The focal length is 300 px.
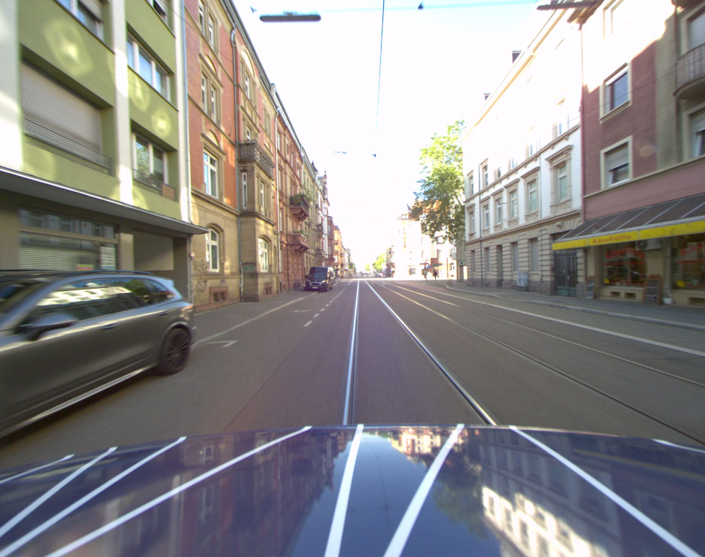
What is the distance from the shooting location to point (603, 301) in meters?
13.1

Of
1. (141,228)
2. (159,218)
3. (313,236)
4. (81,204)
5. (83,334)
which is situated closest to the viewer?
(83,334)

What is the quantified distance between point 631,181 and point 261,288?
18.2 metres

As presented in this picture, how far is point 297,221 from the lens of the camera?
32888mm

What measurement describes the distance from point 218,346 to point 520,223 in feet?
66.0

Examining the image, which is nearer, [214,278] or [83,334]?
[83,334]

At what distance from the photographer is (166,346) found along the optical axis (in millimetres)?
4785

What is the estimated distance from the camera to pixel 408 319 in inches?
409

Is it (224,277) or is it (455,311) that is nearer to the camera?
(455,311)

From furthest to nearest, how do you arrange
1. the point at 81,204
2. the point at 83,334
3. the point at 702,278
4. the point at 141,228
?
1. the point at 702,278
2. the point at 141,228
3. the point at 81,204
4. the point at 83,334

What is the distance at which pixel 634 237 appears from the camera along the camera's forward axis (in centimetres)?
988

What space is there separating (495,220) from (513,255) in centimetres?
383

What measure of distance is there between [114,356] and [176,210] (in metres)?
8.96

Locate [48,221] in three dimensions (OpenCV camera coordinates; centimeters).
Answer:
(-676, -126, 679)

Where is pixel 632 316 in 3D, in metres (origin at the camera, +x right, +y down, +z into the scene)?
(8.92, 1.21, 9.18)

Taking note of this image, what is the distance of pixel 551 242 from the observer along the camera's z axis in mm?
16661

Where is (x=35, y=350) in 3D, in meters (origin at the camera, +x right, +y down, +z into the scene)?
(-2.96, 0.67, 2.86)

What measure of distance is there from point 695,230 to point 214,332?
46.9 feet

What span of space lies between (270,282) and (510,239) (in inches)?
679

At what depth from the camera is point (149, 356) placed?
4368 millimetres

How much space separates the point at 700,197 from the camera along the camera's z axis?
30.1 ft

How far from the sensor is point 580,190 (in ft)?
46.6
